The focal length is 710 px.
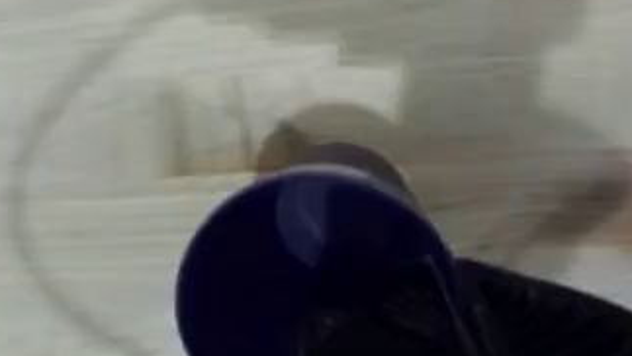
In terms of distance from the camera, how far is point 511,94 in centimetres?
33.7

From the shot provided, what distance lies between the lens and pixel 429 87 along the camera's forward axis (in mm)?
337

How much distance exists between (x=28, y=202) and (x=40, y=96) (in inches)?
2.05

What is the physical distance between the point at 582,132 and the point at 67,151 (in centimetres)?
24.4

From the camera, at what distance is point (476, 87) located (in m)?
0.34

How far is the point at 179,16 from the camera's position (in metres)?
0.34

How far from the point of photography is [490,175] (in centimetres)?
34.2

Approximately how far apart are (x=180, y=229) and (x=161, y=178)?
0.03m

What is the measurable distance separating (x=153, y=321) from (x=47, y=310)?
0.05 metres

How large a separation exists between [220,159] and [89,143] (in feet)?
0.21

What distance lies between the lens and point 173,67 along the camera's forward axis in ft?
1.11

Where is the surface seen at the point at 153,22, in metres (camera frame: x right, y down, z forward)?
(-0.076, -0.072, 0.335)

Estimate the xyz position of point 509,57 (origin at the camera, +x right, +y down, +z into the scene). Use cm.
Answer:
(8.8, -5.4, 33.5)

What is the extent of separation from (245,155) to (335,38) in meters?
0.07

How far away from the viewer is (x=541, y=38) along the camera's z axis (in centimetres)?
33.4

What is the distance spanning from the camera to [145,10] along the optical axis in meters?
0.34

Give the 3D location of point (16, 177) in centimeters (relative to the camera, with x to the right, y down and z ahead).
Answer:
(-14.7, 0.0, 34.4)

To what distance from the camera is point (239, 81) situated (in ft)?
1.11
